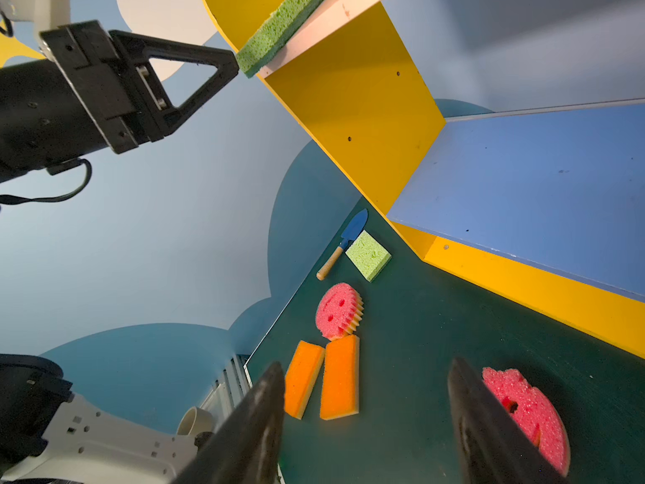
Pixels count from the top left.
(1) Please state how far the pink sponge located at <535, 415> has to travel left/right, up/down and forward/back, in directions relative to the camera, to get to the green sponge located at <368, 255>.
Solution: 6.4 inches left / 4.2 inches up / 13.4 inches forward
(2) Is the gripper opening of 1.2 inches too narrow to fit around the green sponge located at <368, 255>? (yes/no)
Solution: yes
